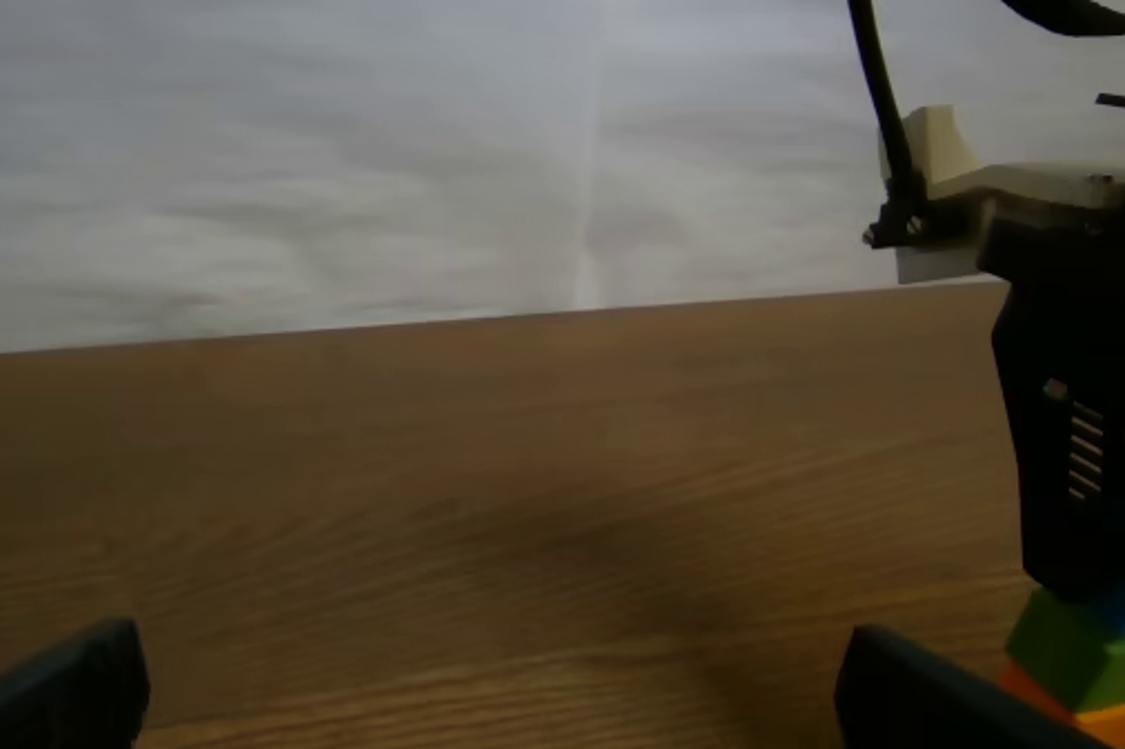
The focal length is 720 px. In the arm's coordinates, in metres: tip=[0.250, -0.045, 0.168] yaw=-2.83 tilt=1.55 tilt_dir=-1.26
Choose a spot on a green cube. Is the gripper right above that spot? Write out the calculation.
Green cube: at (1099, 670)
Where the gripper would land: below the picture
Offset right in the picture ≈ 0.181 m
Offset up in the picture ≈ 0.095 m
Picture right, in the arm's axes = (cos(yaw), sin(yaw)) = (cos(-2.83), sin(-2.83)) = (-0.952, -0.307)
Picture up, in the arm's axes = (-sin(yaw), cos(yaw)) = (0.307, -0.952)
Move = offset right × picture right + offset up × picture up = 0.181 × (-0.952, -0.307) + 0.095 × (0.307, -0.952) = (-0.143, -0.146) m
Target = tip + move = (0.250, -0.045) + (-0.143, -0.146) = (0.107, -0.191) m
Length of the move = √((-0.143)² + (-0.146)²) = 0.204 m
Lined up (within 0.02 m)? 0.204 ≥ 0.02, so no
